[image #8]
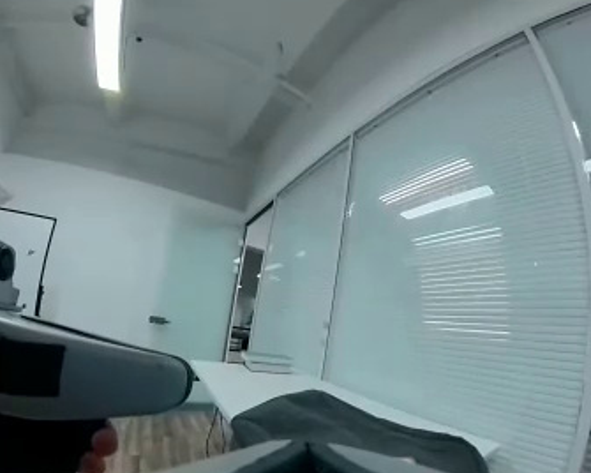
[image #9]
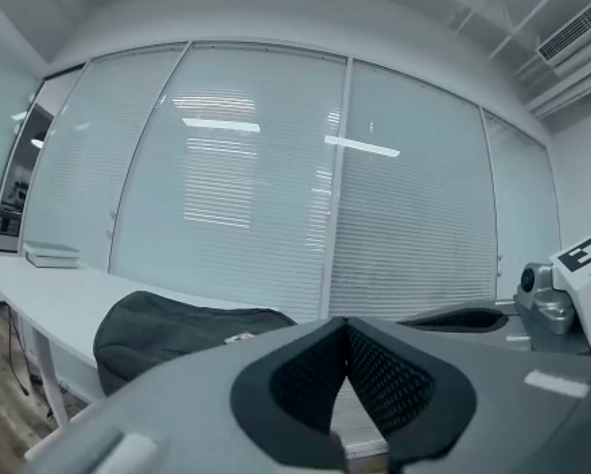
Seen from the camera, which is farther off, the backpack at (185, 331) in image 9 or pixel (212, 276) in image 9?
Pixel (212, 276) in image 9 is further away.
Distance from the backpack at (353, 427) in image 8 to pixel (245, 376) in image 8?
roughly 71 cm
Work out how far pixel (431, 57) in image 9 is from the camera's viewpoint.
The camera is 103 cm from pixel (431, 57) in image 9.
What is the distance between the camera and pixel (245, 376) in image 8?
I'd estimate 104 cm.
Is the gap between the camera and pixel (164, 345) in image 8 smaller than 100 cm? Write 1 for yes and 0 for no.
0
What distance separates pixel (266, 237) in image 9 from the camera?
About 94 cm from the camera.
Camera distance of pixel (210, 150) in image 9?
Looks like 98 cm.
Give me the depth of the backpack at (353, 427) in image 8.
45 cm from the camera.
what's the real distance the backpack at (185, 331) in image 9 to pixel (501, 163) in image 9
197 cm
